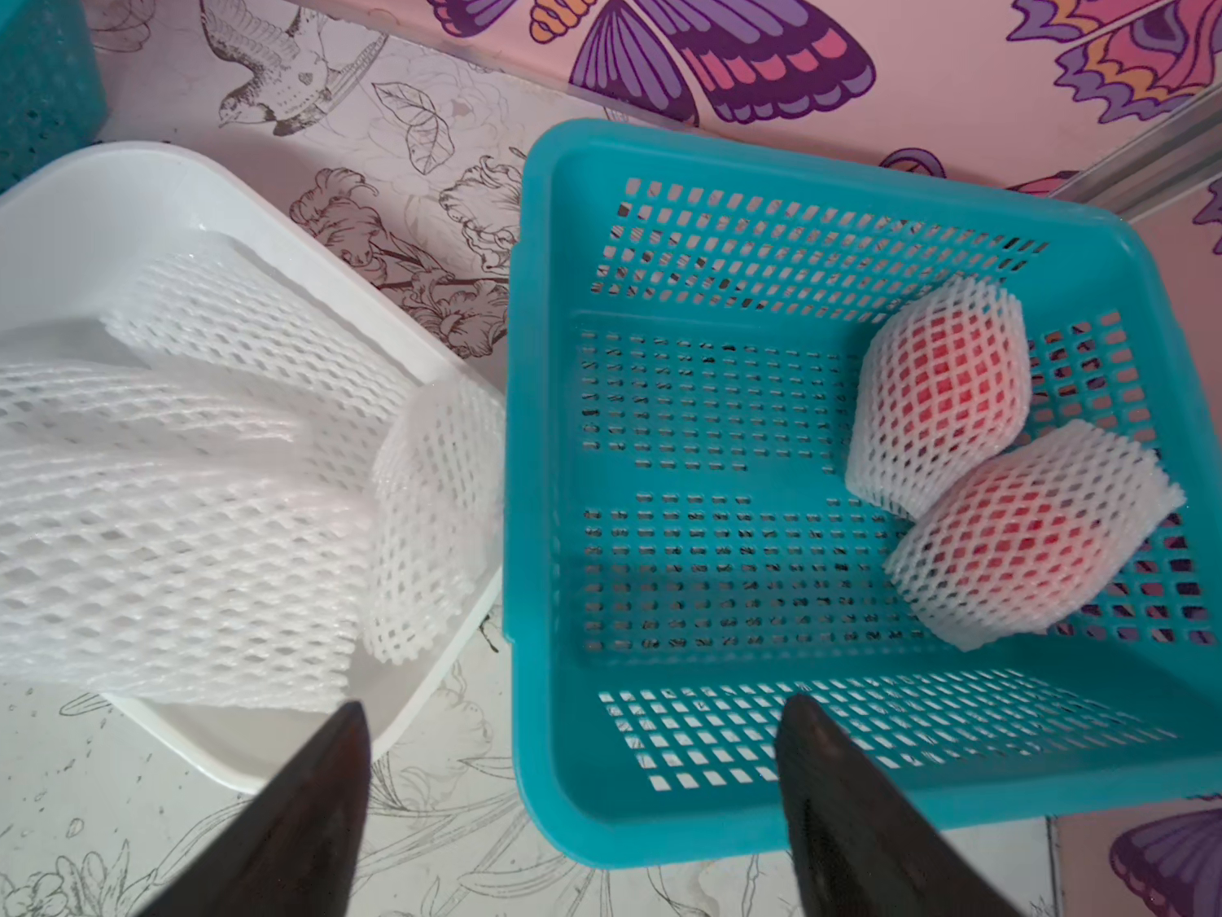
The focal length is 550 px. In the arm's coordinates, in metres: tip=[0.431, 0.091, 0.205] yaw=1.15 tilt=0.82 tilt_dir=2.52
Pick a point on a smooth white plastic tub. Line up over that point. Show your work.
Smooth white plastic tub: pixel (15, 280)
Going straight down, the gripper lands at: (518, 682)
Gap right in the picture ≈ -0.211 m
Gap up in the picture ≈ 0.139 m
Picture right, in the arm's axes = (cos(yaw), sin(yaw)) = (cos(1.15), sin(1.15)) = (0.408, 0.913)
Picture up, in the arm's axes = (-sin(yaw), cos(yaw)) = (-0.913, 0.408)
Move = gap right × picture right + gap up × picture up = -0.211 × (0.408, 0.913) + 0.139 × (-0.913, 0.408) = (-0.213, -0.136) m
New position = tip + move = (0.431, 0.091) + (-0.213, -0.136) = (0.218, -0.045) m
Length of the move = √((-0.213)² + (-0.136)²) = 0.253 m
Lined up before the move (within 0.02 m)? 0.253 ≥ 0.02, so no
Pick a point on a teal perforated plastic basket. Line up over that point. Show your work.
Teal perforated plastic basket: pixel (716, 267)
Going straight down, the gripper lands at: (518, 682)
Gap right in the picture ≈ 0.108 m
Gap up in the picture ≈ 0.194 m
Picture right, in the arm's axes = (cos(yaw), sin(yaw)) = (cos(1.15), sin(1.15)) = (0.408, 0.913)
Picture up, in the arm's axes = (-sin(yaw), cos(yaw)) = (-0.913, 0.408)
Move = gap right × picture right + gap up × picture up = 0.108 × (0.408, 0.913) + 0.194 × (-0.913, 0.408) = (-0.133, 0.178) m
New position = tip + move = (0.431, 0.091) + (-0.133, 0.178) = (0.298, 0.269) m
Length of the move = √((-0.133)² + 0.178²) = 0.222 m
Lined up before the move (within 0.02 m)? 0.222 ≥ 0.02, so no
